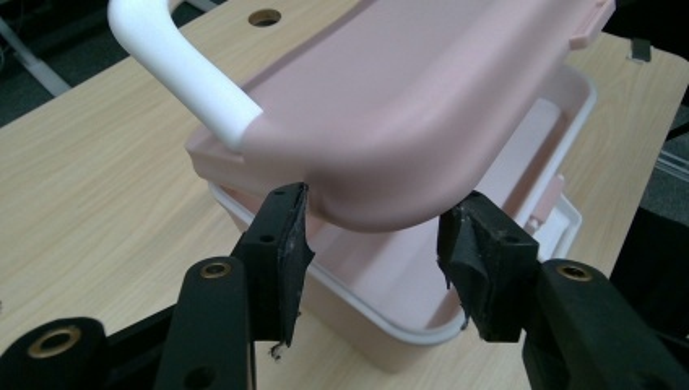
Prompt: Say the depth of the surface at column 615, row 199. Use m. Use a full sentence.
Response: The estimated depth of the surface at column 615, row 199 from the camera is 0.338 meters.

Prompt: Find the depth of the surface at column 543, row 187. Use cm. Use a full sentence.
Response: From the viewpoint of this photo, the surface at column 543, row 187 is 18.6 centimeters away.

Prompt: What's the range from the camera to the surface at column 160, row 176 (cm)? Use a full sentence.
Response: From the lens, the surface at column 160, row 176 is about 36.1 centimeters away.

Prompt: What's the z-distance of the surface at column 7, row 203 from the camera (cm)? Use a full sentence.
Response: In camera coordinates, the surface at column 7, row 203 has a depth of 34.6 centimeters.

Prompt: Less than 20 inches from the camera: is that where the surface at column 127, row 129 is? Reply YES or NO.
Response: YES

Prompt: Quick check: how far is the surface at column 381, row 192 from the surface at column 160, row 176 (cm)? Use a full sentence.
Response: The distance from the surface at column 381, row 192 to the surface at column 160, row 176 is 33.2 centimeters.

